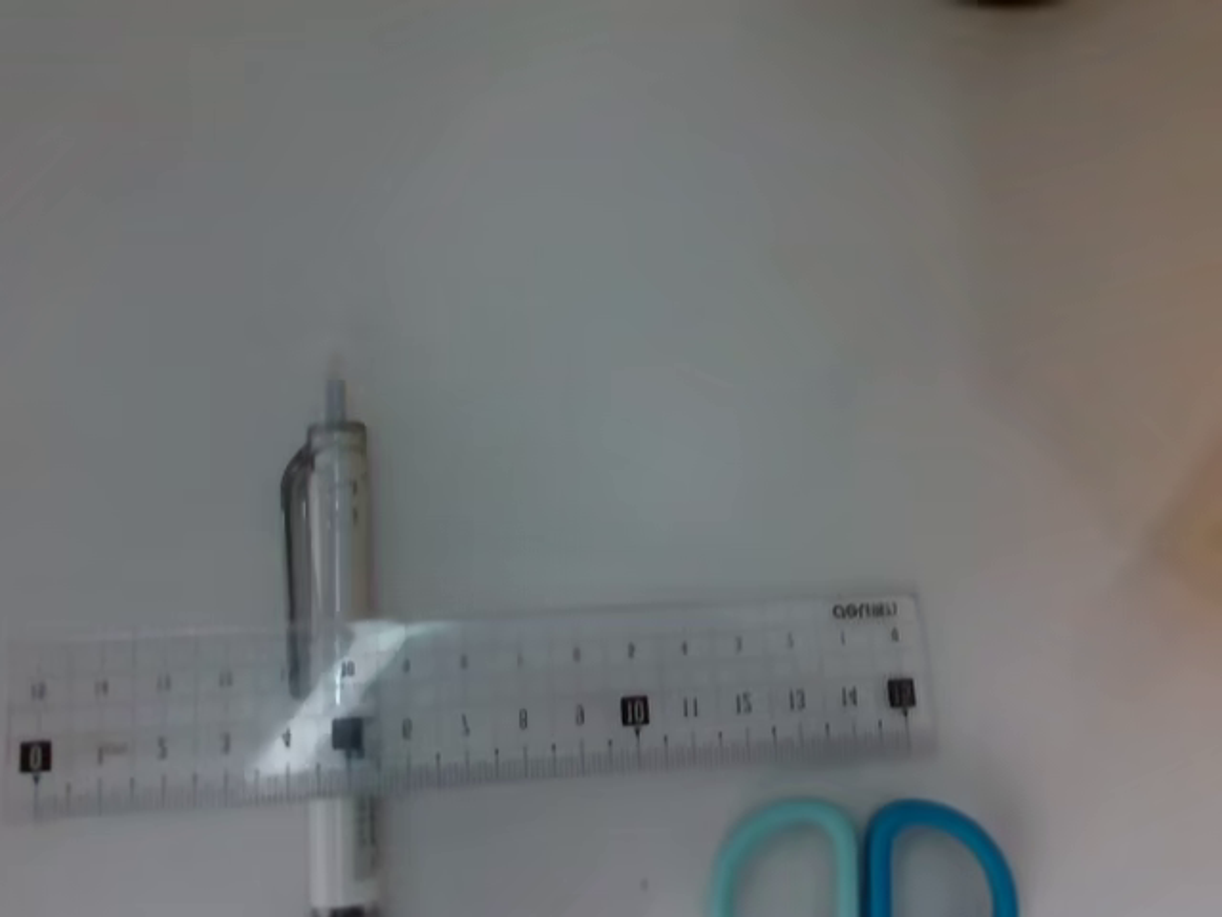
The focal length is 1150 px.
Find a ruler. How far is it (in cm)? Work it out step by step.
Pixel: (125, 721)
Edges: (462, 621), (470, 785)
Size in the image = √((470 - 462)² + (785 - 621)²) = 164 px
True size ≈ 2.9 cm
Distance from the camera = focal length × true size / size in the image = 1150 × 2.9 / 164 = 20.3 cm
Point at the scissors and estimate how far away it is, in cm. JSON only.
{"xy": [902, 816], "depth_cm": 20.6}
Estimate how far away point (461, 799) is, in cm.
20.7
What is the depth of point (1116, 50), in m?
0.24
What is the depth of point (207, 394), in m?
0.22
